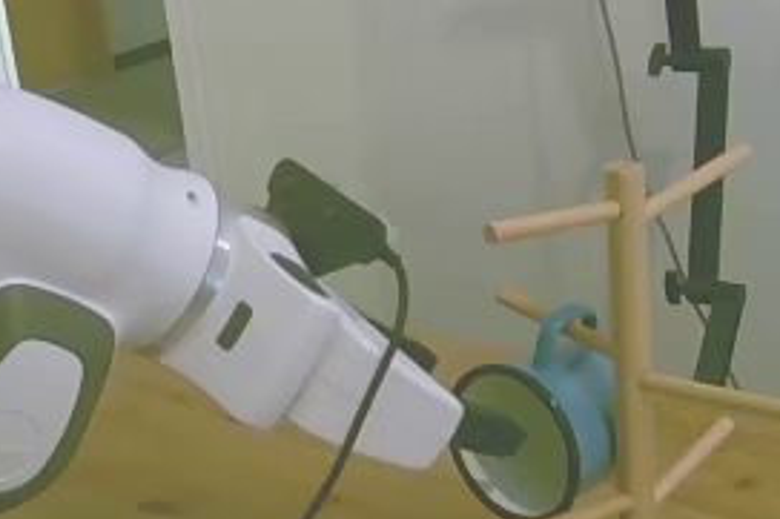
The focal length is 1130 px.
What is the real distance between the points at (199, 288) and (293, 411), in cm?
6.7
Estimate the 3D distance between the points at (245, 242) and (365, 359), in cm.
7.4
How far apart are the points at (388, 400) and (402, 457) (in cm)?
3.0
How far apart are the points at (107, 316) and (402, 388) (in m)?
0.131
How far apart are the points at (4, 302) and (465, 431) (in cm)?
25.3
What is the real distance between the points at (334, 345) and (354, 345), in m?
0.009
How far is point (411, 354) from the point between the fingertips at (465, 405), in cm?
4.5
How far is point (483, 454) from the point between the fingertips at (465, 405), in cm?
5.6
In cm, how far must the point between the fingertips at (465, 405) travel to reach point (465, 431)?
7.1
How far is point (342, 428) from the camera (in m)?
0.484
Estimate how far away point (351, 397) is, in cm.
48.2
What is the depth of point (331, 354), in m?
0.483
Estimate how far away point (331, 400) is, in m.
0.481
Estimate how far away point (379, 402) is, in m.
0.486
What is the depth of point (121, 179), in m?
0.481
